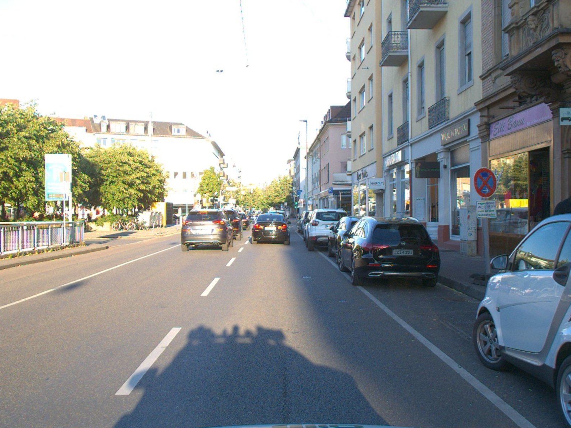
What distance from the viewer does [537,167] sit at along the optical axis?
1561 centimetres

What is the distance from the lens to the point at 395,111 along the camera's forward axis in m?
30.3

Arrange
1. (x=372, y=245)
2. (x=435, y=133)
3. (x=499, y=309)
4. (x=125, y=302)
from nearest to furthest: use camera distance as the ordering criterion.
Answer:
(x=499, y=309) < (x=125, y=302) < (x=372, y=245) < (x=435, y=133)

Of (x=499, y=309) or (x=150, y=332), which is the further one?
(x=150, y=332)

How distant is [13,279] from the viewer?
560 inches

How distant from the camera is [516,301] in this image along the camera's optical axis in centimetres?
530

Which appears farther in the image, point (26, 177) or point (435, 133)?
point (26, 177)

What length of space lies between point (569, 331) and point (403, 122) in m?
25.1

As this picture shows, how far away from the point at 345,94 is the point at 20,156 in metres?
25.2

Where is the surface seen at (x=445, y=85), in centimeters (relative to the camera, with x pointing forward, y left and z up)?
(2147, -597, 458)

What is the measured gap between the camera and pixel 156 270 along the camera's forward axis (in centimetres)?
1564

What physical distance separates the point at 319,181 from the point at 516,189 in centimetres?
6066

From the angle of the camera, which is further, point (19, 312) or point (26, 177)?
point (26, 177)

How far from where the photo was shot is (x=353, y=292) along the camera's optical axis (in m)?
11.5

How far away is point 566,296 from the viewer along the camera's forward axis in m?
4.40

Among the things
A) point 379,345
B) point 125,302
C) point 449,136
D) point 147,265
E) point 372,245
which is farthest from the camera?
point 449,136

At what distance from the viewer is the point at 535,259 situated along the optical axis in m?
5.31

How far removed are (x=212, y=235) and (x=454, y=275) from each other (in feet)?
37.9

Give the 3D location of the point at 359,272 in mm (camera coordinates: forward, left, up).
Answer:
(12286, -1579, -1184)

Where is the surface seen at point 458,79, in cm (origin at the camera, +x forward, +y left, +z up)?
(1994, -601, 444)

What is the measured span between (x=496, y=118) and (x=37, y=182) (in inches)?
1184

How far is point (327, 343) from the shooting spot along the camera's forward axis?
22.6ft

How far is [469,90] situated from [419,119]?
6.41m
